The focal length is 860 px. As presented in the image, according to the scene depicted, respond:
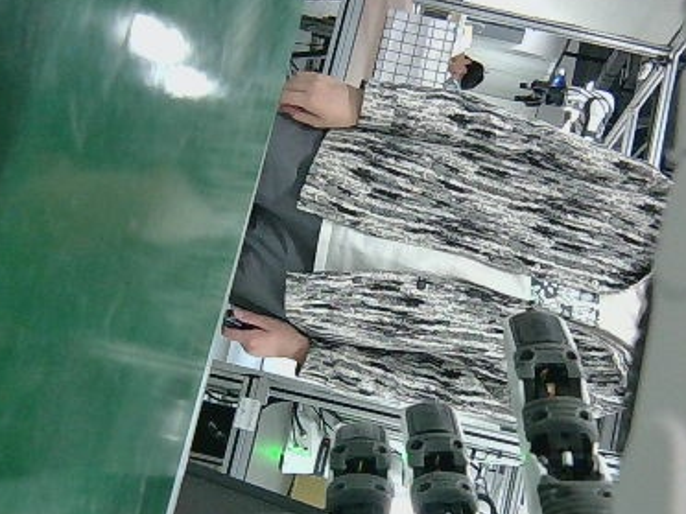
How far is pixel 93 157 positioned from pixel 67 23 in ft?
0.094

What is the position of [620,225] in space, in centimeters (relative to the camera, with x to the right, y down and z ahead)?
(44.7, -5.1, 136.6)

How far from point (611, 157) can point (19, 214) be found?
135.0 centimetres

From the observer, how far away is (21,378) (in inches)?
6.19

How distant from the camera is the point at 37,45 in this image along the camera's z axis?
13.7 centimetres

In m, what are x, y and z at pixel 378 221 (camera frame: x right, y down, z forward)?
(0.058, -0.055, 1.367)

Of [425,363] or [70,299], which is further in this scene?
[425,363]

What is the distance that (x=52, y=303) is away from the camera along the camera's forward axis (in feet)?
0.533

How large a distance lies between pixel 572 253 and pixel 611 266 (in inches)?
2.60

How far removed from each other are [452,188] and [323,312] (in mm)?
284

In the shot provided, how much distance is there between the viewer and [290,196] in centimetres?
136.0

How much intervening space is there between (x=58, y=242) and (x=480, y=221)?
1229mm

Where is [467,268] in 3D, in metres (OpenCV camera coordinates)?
(0.197, 0.018, 1.344)

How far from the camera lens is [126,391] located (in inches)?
8.60

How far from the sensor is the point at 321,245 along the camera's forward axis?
136.2cm

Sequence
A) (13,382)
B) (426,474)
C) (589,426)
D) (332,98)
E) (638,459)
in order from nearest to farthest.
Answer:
(638,459)
(13,382)
(589,426)
(426,474)
(332,98)

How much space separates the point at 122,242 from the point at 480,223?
1197mm

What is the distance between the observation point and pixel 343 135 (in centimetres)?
136.8

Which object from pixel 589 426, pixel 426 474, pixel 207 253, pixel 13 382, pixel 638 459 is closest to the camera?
pixel 638 459

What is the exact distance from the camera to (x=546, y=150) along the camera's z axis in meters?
1.385

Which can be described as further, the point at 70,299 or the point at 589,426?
the point at 589,426

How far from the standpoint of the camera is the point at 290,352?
1405mm

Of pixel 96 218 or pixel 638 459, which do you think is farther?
pixel 96 218
